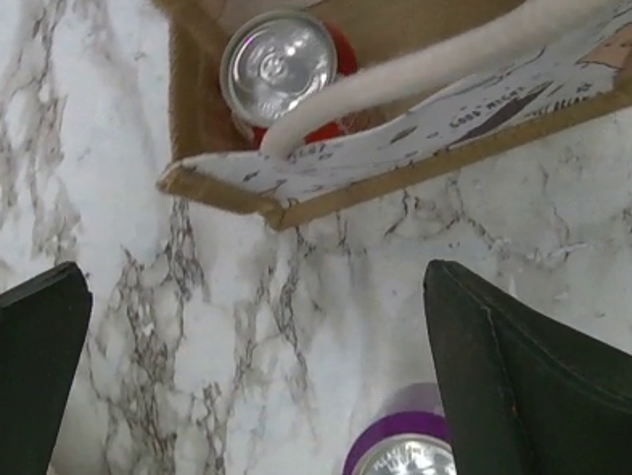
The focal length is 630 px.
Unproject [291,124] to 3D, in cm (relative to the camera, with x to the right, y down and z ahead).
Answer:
(-0.8, -3.6, 20.2)

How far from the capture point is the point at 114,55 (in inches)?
16.88

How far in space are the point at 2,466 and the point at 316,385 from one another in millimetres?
282

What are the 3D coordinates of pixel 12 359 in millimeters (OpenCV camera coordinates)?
(-52, 21, 107)

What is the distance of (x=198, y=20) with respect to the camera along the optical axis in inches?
12.30

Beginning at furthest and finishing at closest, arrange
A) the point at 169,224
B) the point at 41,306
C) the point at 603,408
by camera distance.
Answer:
the point at 169,224 > the point at 41,306 > the point at 603,408

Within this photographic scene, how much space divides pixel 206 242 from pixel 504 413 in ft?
1.038

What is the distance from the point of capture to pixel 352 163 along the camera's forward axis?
0.283m

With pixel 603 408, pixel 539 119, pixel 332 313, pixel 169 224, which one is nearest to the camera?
pixel 603 408

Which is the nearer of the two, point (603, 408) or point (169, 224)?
point (603, 408)

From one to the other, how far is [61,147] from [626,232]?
1.186 ft

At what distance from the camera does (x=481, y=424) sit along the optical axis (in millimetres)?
113

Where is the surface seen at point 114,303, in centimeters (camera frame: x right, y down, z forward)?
(-13.3, 4.3, 41.3)

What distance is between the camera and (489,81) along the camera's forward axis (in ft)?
0.732

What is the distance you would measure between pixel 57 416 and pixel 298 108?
113mm

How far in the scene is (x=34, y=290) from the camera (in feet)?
0.388

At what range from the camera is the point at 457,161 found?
14.36 inches

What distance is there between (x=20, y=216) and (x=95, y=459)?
0.174 m

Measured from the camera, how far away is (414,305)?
0.367 metres

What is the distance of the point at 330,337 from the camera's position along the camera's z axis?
1.238 feet

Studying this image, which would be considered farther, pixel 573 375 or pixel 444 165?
pixel 444 165

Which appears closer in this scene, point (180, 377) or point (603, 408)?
point (603, 408)

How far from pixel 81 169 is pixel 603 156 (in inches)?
12.97
